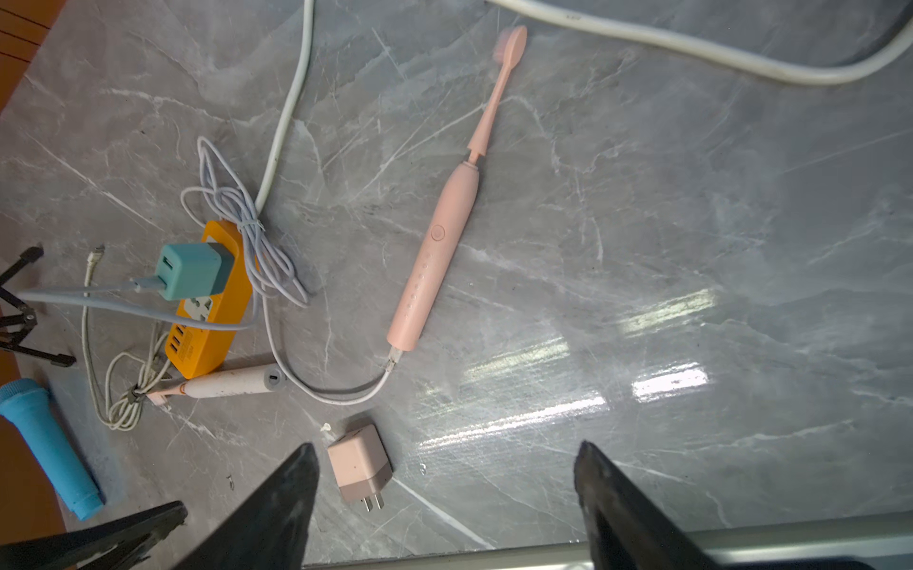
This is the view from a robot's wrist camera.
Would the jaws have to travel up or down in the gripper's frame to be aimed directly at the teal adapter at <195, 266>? Down
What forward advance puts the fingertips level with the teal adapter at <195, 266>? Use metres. ~0.18 m
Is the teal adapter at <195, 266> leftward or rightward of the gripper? Left
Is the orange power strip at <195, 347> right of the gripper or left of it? Left
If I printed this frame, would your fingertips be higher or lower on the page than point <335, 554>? Higher
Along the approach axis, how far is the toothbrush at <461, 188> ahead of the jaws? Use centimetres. ~16 cm
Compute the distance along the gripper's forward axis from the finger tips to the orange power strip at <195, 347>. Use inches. ~8 in
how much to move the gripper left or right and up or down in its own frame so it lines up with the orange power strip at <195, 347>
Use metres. Left by 0.26 m, then down by 0.12 m
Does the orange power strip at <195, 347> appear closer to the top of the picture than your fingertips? Yes
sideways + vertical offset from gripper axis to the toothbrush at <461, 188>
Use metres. Right by 0.01 m, then up by 0.04 m
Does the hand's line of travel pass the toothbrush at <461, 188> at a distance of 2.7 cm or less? No
